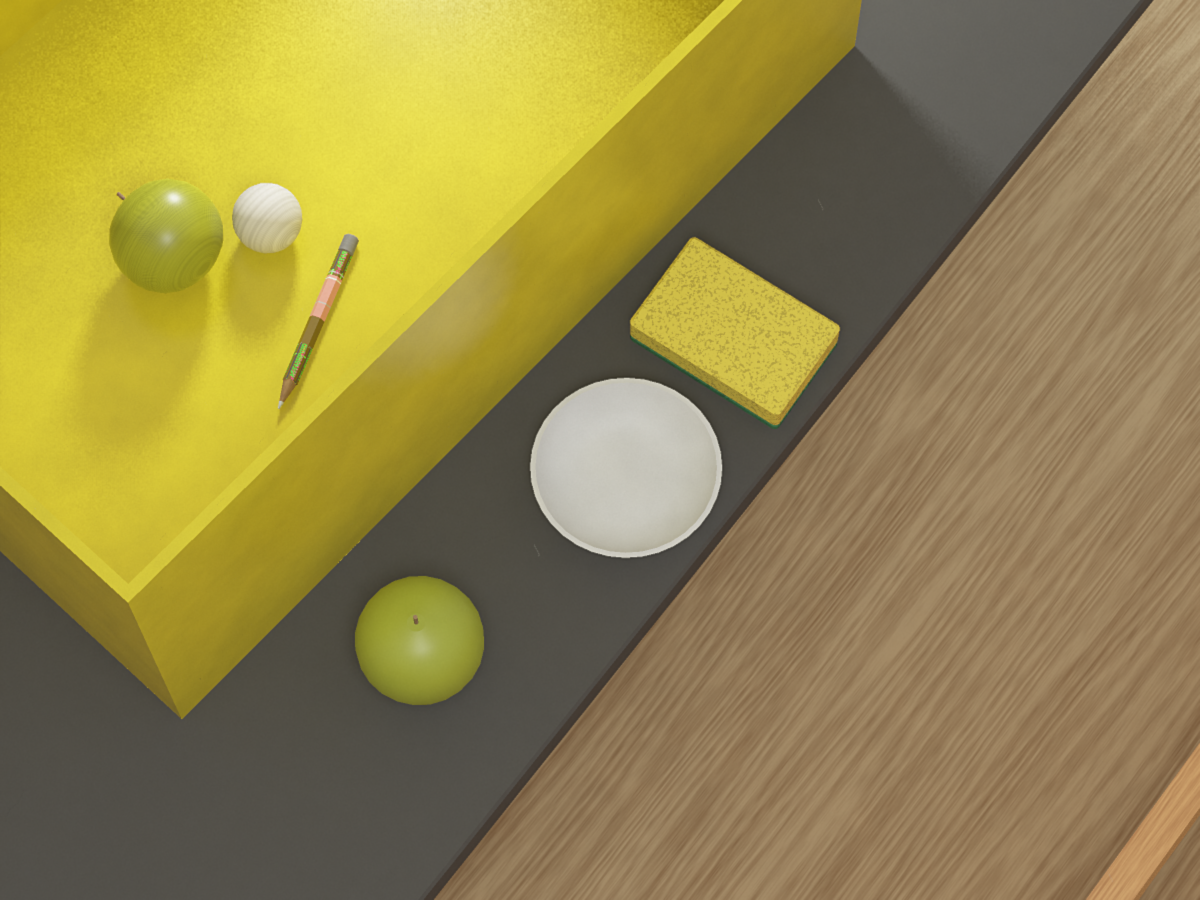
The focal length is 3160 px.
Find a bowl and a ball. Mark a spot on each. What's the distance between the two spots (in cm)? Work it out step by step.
Bowl: at (626, 467), depth: about 189.6 cm
Ball: at (267, 218), depth: about 191.1 cm
Difference across the image: about 26.4 cm
Depth difference = 191.1 - 189.6 = 1.5 cm
Total distance = sqrt(difference across the image^2 + depth difference^2) = sqrt(26.4^2 + 1.5^2) = 26.4 cm
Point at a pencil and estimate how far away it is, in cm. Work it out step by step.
Position in the image: (318, 315)
Edge pixels: (278, 408), (352, 235)
Span in the image = sqrt((352 - 278)^2 + (408 - 235)^2) = 188 px
True span: about 11.9 cm
Distance = focal length * true span / span in the image = 3160 * 11.9 / 188 = 200.0 cm
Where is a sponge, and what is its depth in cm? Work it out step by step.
Position in the image: (734, 332)
Edge pixels: (657, 284), (811, 380)
Span in the image = sqrt((811 - 657)^2 + (380 - 284)^2) = 181 px
True span: about 11.0 cm
Distance = focal length * true span / span in the image = 3160 * 11.0 / 181 = 192.0 cm
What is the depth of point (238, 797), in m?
1.829
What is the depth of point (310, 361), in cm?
192.2
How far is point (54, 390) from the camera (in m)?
1.916
